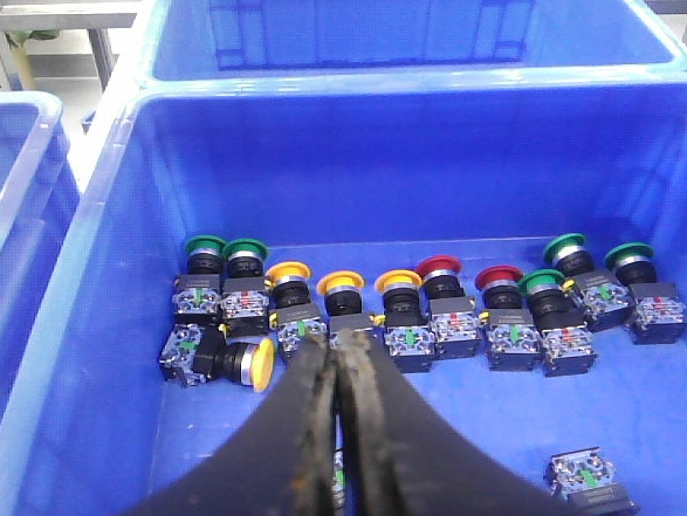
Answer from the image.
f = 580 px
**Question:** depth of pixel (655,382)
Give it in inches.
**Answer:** 17.0in.

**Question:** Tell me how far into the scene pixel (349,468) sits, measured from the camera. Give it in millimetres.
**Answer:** 104mm.

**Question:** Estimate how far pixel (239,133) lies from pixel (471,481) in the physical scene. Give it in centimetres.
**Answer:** 38.4cm.

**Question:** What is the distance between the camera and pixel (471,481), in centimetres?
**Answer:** 6.5cm.

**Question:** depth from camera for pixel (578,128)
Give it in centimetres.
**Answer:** 44.0cm.

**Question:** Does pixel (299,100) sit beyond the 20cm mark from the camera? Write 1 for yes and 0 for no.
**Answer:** 1

